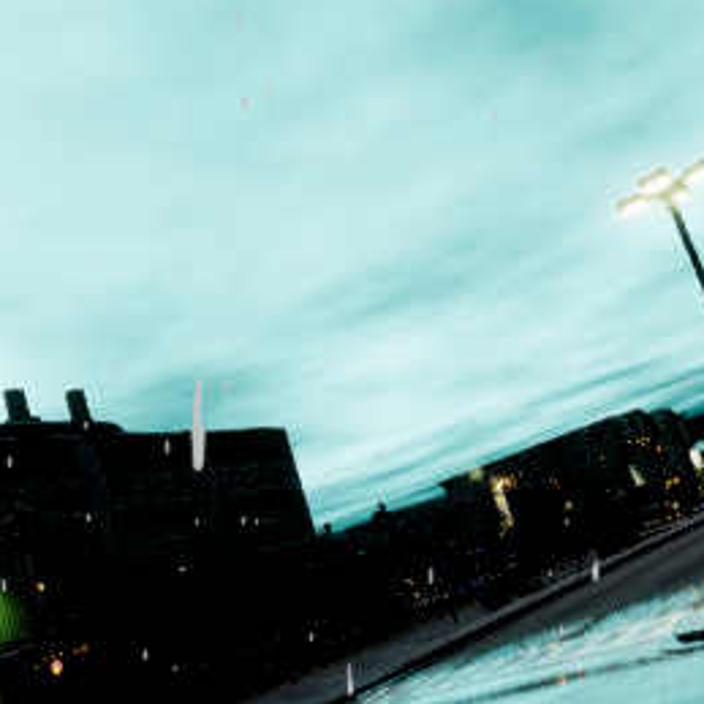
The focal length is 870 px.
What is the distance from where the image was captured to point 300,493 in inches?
2318

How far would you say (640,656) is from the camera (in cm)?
1749

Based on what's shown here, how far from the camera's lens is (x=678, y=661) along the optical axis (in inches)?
615

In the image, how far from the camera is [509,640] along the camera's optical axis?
93.4 ft

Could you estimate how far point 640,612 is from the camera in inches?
956

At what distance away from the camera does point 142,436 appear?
50498mm

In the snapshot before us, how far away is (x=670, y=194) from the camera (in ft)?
71.0

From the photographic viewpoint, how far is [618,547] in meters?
60.8

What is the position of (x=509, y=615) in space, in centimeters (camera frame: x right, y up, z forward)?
(663, -1101, 3521)

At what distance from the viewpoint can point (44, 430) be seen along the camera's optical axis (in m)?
46.5
